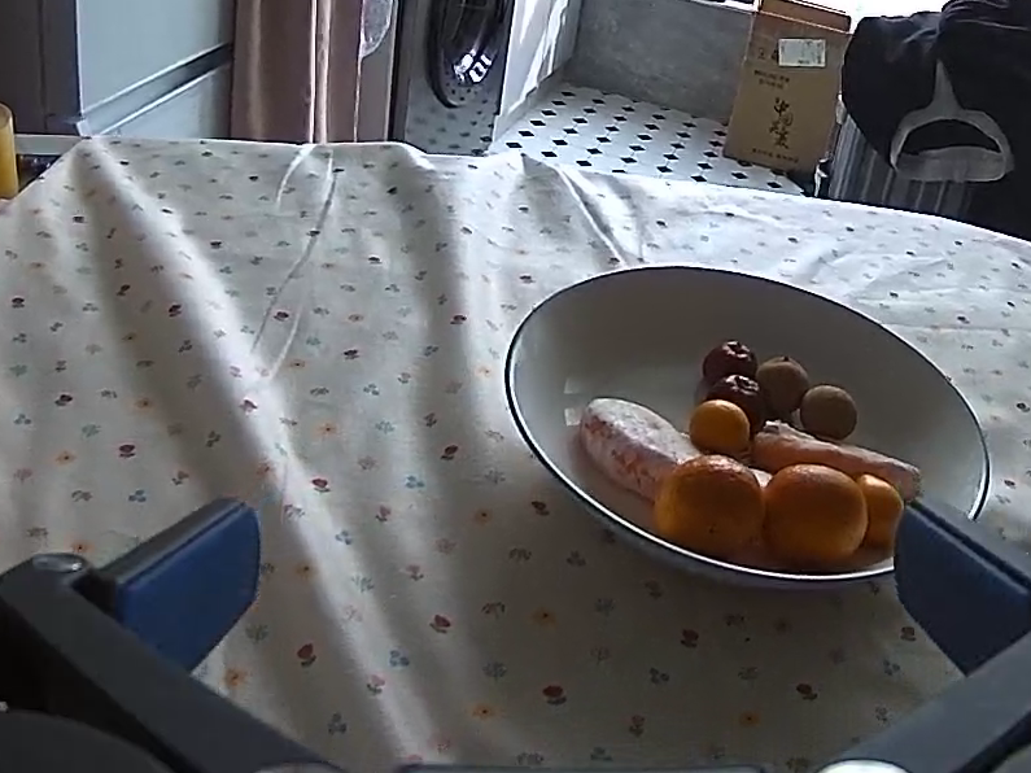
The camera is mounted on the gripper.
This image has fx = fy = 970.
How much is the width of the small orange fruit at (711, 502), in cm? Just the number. 3.8
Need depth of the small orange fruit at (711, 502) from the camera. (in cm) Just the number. 32.6
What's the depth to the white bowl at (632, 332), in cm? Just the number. 44.5
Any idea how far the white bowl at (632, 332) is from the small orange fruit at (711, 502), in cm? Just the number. 13.2
